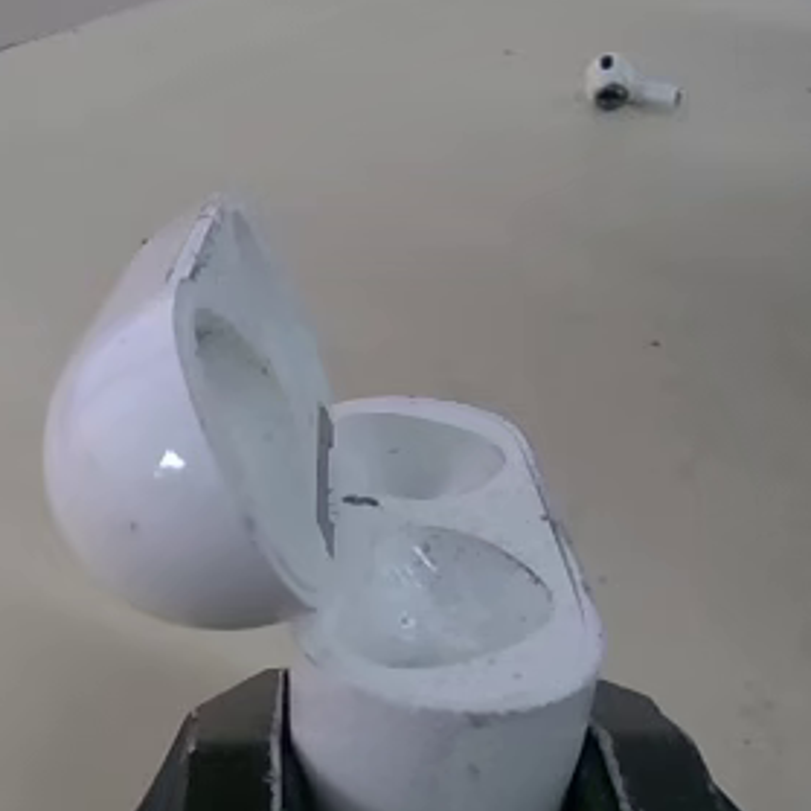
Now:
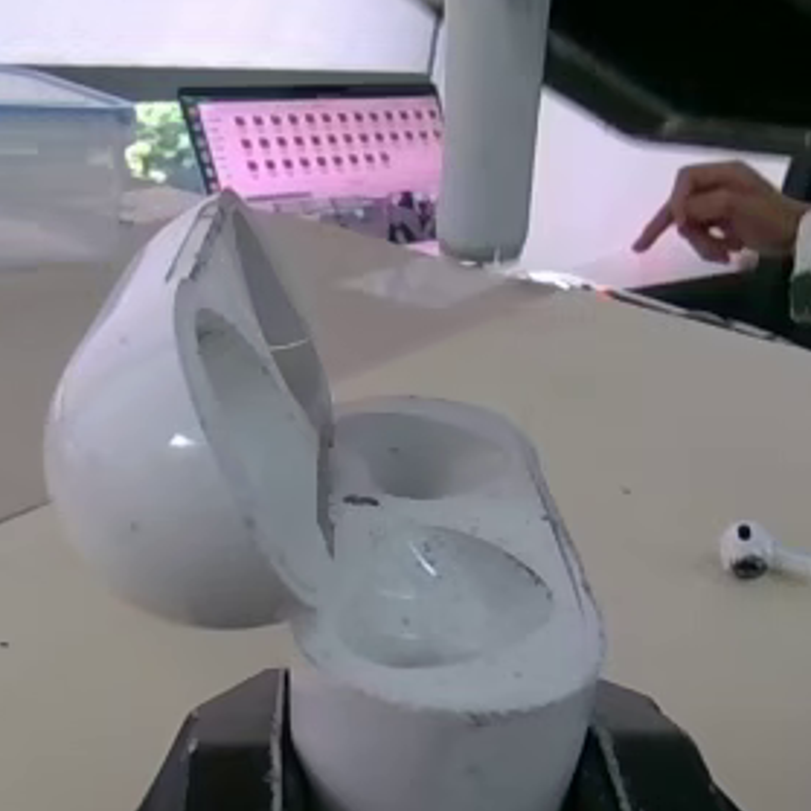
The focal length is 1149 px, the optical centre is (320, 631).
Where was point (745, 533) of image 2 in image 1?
[607, 63]
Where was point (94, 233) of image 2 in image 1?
out of view
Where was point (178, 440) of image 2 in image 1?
moved
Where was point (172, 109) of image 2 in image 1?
out of view
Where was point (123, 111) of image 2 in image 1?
out of view
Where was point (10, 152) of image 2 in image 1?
out of view
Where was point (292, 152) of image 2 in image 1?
out of view
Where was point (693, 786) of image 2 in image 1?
on the gripper
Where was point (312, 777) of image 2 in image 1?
on the gripper
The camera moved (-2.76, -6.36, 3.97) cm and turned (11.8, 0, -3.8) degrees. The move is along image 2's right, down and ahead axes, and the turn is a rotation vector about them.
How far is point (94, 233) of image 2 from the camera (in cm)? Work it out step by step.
Match in image 1: out of view, so can't triangulate
Depth by eye ≈ 52.0 cm
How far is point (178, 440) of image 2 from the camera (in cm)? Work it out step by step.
Match in image 1: it moved, so can't triangulate
Depth by eye ≈ 6.0 cm
